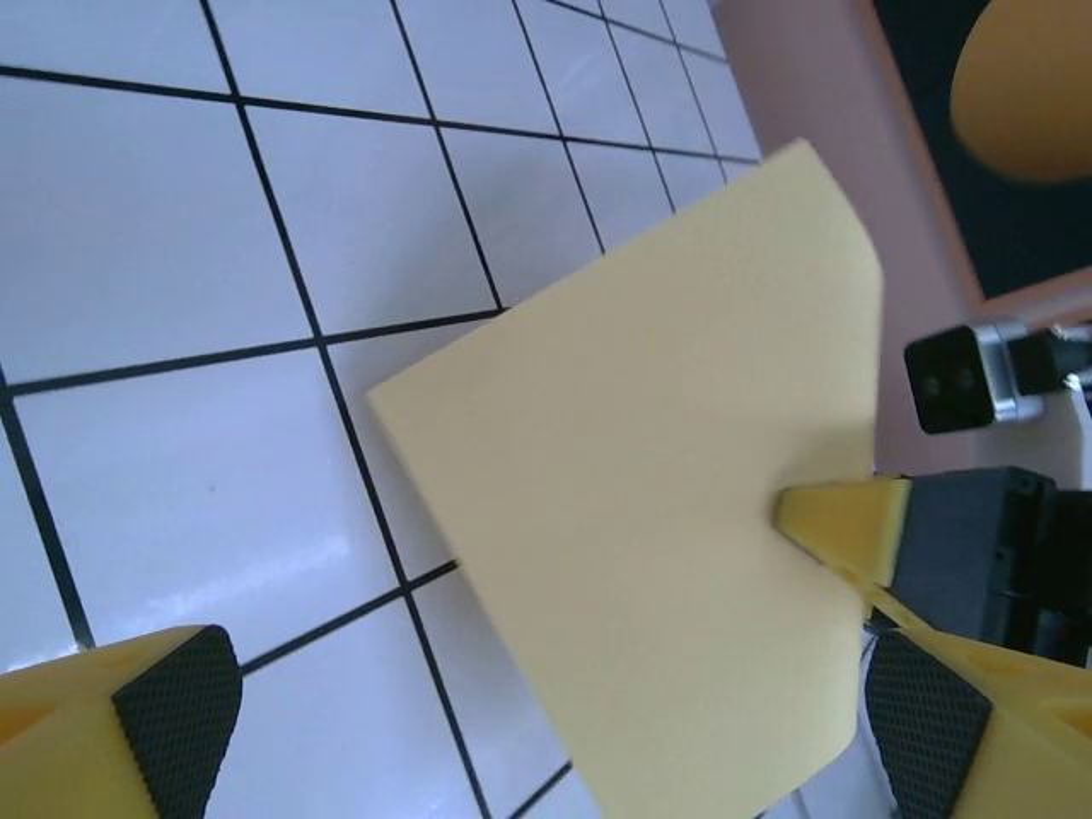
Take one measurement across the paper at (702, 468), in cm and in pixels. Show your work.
Actual size ≈ 18.0 cm
Edges: (586, 268), (854, 729)
Apparent size = √((854 - 586)² + (729 - 268)²) = 533 px
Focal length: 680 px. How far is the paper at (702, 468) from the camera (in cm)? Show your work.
Depth = focal length × actual size / apparent size = 680 × 18.0 / 533 = 23.0 cm
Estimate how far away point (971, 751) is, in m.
0.072
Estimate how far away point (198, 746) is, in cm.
8.5
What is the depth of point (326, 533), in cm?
24.0
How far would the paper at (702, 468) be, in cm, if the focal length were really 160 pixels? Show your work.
Depth = focal length × actual size / apparent size = 160 × 18.0 / 533 = 5.4 cm
